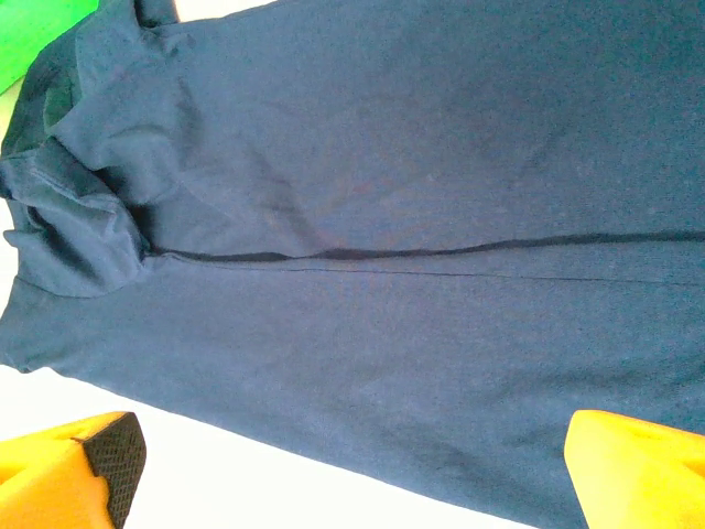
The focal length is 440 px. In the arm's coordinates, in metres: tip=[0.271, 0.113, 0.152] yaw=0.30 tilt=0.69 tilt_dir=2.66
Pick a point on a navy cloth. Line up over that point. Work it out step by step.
Navy cloth: pixel (372, 237)
Where the gripper would land: (494, 343)
Offset right in the image ≈ -0.068 m
Offset up in the image ≈ 0.055 m
Image right, in the arm's axes = (cos(yaw), sin(yaw)) = (cos(0.30), sin(0.30)) = (0.955, 0.296)
Image up, in the arm's axes = (-sin(yaw), cos(yaw)) = (-0.296, 0.955)
Move = offset right × image right + offset up × image up = -0.068 × (0.955, 0.296) + 0.055 × (-0.296, 0.955) = (-0.081, 0.032) m
New position = tip + move = (0.271, 0.113) + (-0.081, 0.032) = (0.190, 0.145) m
Distance to move = √((-0.081)² + 0.032²) = 0.087 m
Lined up before the move (within 0.02 m)? 0.087 ≥ 0.02, so no
